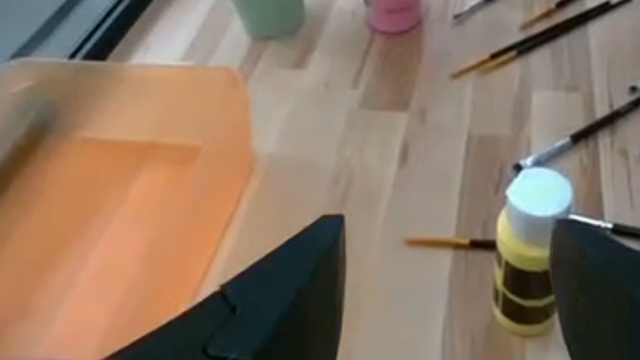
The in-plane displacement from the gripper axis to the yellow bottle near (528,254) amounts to 0.05 m to the right and 0.07 m down.
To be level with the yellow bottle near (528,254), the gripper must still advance 0.13 m.
